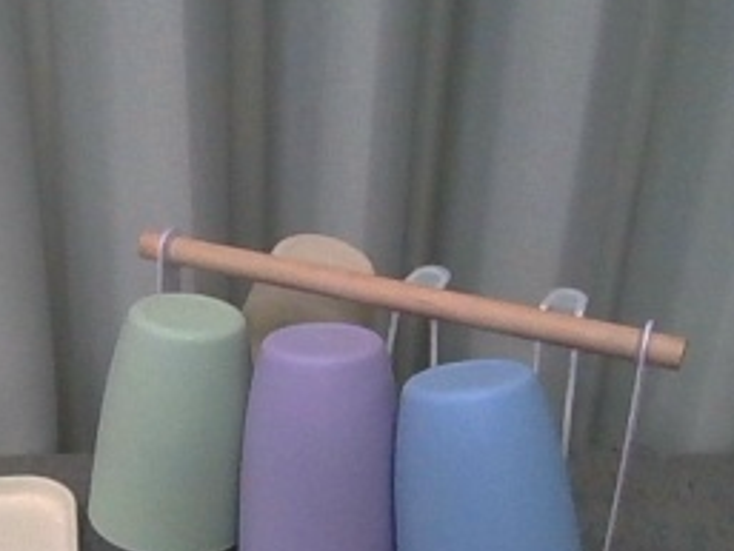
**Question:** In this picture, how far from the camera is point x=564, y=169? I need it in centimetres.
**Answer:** 67.8 cm.

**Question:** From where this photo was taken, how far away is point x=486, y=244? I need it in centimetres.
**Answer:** 70.4 cm.

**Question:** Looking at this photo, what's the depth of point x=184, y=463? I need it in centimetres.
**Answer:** 48.2 cm.

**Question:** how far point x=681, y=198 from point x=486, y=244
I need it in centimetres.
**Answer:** 11.7 cm.

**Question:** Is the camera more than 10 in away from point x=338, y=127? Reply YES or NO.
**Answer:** YES.

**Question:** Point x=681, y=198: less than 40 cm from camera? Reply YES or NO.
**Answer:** NO.

